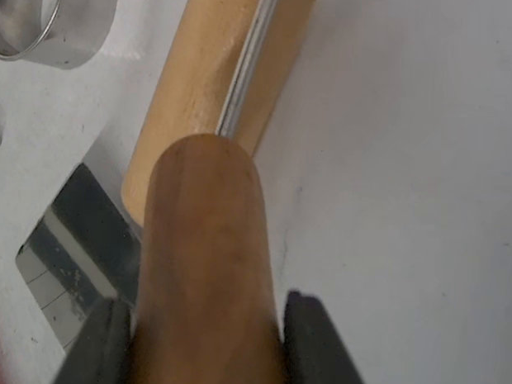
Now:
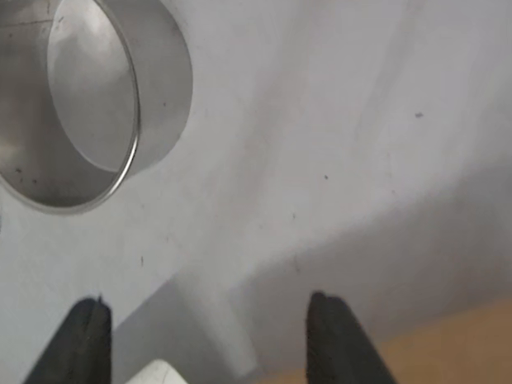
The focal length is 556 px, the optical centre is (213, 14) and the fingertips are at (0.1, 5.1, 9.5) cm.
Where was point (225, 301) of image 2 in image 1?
[128, 137]
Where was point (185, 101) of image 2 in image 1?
[112, 3]
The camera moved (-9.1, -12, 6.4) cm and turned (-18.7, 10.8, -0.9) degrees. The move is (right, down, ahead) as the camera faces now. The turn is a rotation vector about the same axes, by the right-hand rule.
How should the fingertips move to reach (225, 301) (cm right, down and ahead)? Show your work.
In image 1: (128, 137)
Lens distortion: small
Corrected for the turn = (128, 137) rotated by (18.7, -10.8, 0.9) degrees = (17, -48)
Shift in y = -48 - 301 = -349 px
Pixels from centre = -48 - 14 = -62 px
Depth = (focal length · move down - pixels from centre · move ahead) / shift = (556 · (-12) - (-62) · 6.4) / (-349) = (-6672 - (-396.8)) / (-349) = -6275.2 / (-349) = 18.0 cm
Right of the camera ≈ 0.4 cm
Down from the camera ≈ 8.6 cm
From the fingertips = (right, down, depth) - fingertips = (0.4, 8.6, 18.0) - (0.1, 5.1, 9.5) = (0.3, 3.5, 8.5) cm
Between the fingers? no
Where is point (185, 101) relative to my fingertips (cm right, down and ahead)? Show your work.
In image 1: (112, 3)
Lens distortion: small
Corrected for the turn = (112, 3) rotated by (18.7, -10.8, 0.9) degrees = (-11, -196)
Shift in y = -196 - 101 = -297 px
Pixels from centre = -196 - 14 = -210 px
Depth = (focal length · move down - pixels from centre · move ahead) / shift = (556 · (-12) - (-210) · 6.4) / (-297) = (-6672 - (-1344)) / (-297) = -5328 / (-297) = 17.9 cm
Right of the camera ≈ -0.9 cm
Down from the camera ≈ 2.6 cm
From the fingertips = (right, down, depth) - fingertips = (-0.9, 2.6, 17.9) - (0.1, 5.1, 9.5) = (-1.0, -2.5, 8.4) cm
Between the fingers? no
